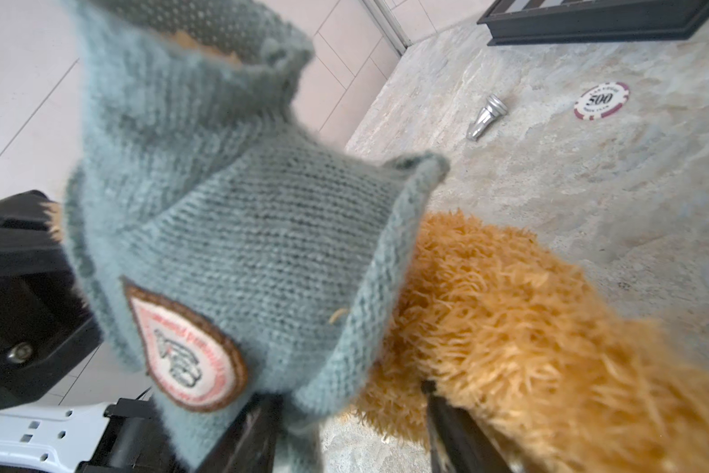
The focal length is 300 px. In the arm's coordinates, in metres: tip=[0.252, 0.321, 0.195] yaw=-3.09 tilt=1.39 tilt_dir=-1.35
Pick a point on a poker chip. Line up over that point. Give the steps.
Poker chip: pixel (605, 98)
Spot straight below the gripper: below the picture
Offset right in the picture ~ 0.179 m
Offset up in the picture ~ 0.245 m
Picture right, in the arm's axes = (cos(yaw), sin(yaw)) = (cos(-3.09), sin(-3.09)) = (-0.999, -0.052)
Picture up, in the arm's axes = (-sin(yaw), cos(yaw)) = (0.052, -0.999)
Move = offset right * picture right + offset up * picture up = 0.179 * (-0.999, -0.052) + 0.245 * (0.052, -0.999) = (-0.166, -0.254) m
Goal = tip + move = (0.252, 0.321) + (-0.166, -0.254) = (0.086, 0.067) m
Distance to move = sqrt((-0.166)**2 + (-0.254)**2) = 0.303 m
Lined up before moving (within 0.02 m)? 0.303 >= 0.02, so no
